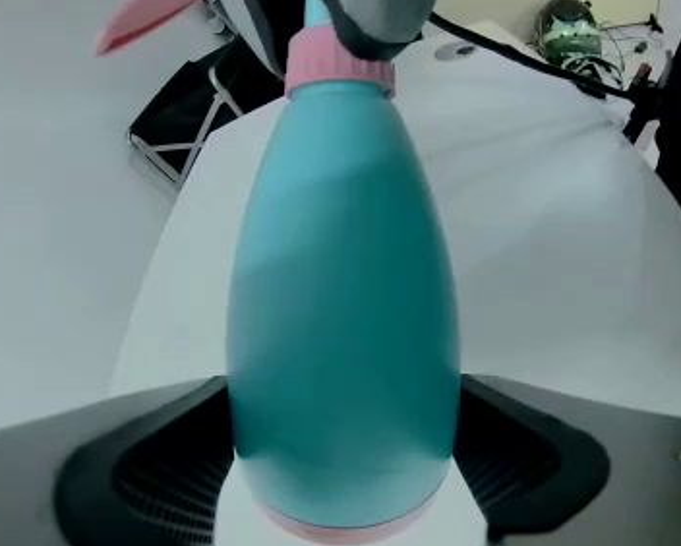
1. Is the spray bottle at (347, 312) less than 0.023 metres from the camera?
no
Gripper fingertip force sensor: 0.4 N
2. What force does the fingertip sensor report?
0.4 N
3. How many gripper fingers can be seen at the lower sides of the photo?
Two fingers
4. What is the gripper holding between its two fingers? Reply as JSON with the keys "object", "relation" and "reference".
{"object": "spray bottle", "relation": "between", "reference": "gripper fingers"}
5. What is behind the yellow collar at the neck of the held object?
The collar at the neck is pink, not yellow, and the white tabletop is behind it.
